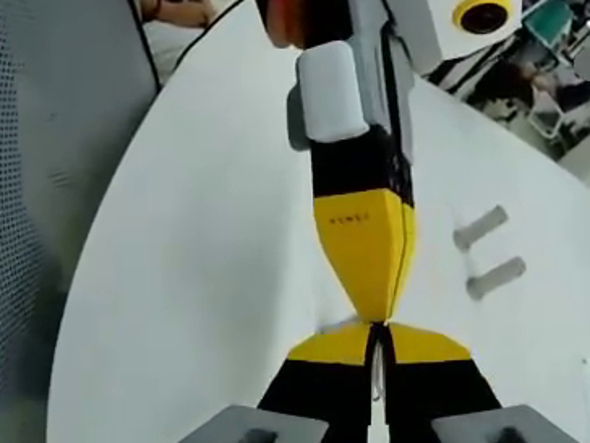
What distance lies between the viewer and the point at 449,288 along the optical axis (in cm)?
31.2

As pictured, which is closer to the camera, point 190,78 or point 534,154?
point 190,78

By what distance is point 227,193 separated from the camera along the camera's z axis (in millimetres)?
269

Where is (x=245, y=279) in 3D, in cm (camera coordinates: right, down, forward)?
(-3.6, 4.2, 24.1)

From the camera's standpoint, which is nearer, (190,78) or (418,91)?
(190,78)

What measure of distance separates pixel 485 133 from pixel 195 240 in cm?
52.8

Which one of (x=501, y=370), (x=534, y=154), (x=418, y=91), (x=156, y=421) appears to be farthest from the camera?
(x=534, y=154)

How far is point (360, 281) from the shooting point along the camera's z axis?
12.0cm

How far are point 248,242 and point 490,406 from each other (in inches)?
8.43

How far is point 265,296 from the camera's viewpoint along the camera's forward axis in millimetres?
241

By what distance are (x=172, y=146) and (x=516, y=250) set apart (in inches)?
16.94

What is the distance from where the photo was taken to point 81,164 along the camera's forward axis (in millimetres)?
213

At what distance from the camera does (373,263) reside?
11.7 cm

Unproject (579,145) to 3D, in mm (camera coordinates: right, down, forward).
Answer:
(2944, -713, 2601)

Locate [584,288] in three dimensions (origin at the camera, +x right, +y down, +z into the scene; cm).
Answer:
(48.6, 14.0, 43.0)

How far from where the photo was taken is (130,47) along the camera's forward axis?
0.232 meters

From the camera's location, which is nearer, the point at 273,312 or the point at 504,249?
the point at 273,312

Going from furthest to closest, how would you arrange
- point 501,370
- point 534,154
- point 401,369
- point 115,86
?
1. point 534,154
2. point 501,370
3. point 115,86
4. point 401,369

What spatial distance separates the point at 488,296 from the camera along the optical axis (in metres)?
0.328

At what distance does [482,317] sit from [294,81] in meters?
0.335

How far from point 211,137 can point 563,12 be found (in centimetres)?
186.9

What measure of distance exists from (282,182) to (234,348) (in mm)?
147

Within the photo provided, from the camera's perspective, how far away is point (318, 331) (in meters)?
0.242
